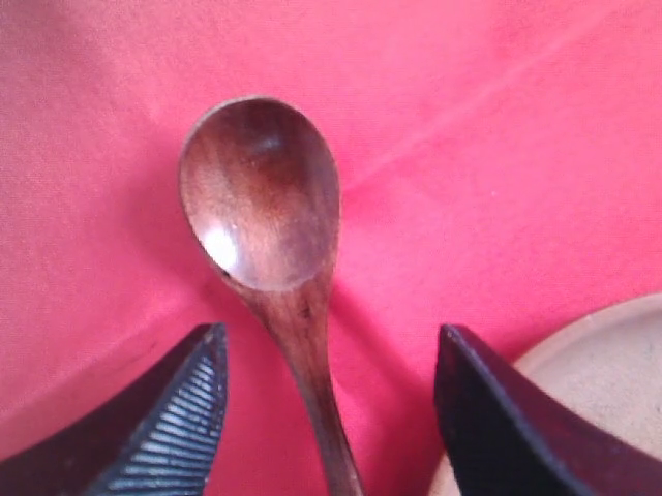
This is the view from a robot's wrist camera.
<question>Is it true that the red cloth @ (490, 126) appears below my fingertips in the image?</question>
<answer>No.</answer>
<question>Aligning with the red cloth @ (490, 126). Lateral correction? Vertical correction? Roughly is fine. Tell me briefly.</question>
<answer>0.04m to the right and 0.05m up, then it's aligned.</answer>
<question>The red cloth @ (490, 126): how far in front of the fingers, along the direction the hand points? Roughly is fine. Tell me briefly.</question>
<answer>0.04m in the pointing direction.</answer>
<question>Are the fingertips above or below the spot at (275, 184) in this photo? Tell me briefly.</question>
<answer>In the photo, the fingertips are below the spot at (275, 184).</answer>
